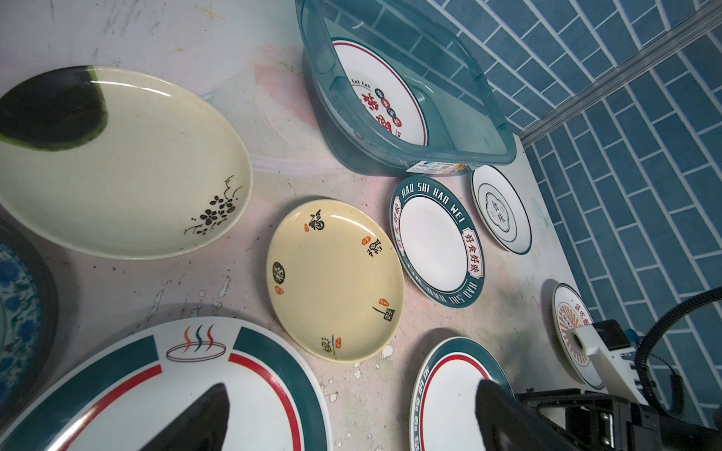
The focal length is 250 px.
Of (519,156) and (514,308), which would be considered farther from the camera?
(519,156)

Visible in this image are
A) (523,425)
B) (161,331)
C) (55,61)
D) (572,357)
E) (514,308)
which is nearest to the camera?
(523,425)

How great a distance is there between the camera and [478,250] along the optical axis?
1.286 feet

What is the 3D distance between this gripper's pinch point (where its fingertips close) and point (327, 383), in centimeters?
14.6

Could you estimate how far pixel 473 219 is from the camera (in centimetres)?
44.4

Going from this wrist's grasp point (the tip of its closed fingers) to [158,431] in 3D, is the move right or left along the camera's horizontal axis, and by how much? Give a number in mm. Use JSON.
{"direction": "left", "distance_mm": 123}

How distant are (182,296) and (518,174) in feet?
2.397

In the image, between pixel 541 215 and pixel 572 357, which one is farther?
pixel 541 215

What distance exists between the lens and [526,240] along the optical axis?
49.8 centimetres

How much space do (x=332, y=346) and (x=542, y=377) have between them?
0.379 m

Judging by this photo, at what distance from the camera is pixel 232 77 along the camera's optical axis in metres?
0.275

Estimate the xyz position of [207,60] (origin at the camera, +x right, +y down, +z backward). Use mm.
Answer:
(-154, -179, -266)

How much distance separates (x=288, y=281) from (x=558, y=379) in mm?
483

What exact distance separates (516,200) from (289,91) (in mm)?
493

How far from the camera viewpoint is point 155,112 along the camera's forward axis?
0.710 feet

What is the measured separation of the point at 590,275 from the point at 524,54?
524 millimetres

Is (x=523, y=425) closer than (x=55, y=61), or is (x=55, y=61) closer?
(x=523, y=425)

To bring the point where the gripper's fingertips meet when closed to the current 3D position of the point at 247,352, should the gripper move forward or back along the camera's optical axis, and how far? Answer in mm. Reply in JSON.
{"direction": "forward", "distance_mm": 94}

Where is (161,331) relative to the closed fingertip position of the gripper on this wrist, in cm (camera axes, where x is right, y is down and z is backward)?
(-12.4, 0.4, -6.9)

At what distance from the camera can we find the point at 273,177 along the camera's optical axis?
0.859 ft

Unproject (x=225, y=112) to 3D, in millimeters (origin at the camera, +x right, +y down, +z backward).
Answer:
(-130, -123, -257)

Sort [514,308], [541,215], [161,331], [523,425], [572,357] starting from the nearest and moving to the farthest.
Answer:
1. [523,425]
2. [161,331]
3. [514,308]
4. [572,357]
5. [541,215]

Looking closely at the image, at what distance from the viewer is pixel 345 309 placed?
0.827 feet

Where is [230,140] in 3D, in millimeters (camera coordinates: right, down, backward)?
(-114, -88, -235)

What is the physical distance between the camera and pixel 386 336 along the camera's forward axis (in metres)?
0.253

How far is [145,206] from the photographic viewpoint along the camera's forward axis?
7.52 inches

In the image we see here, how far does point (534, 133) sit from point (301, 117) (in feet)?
2.545
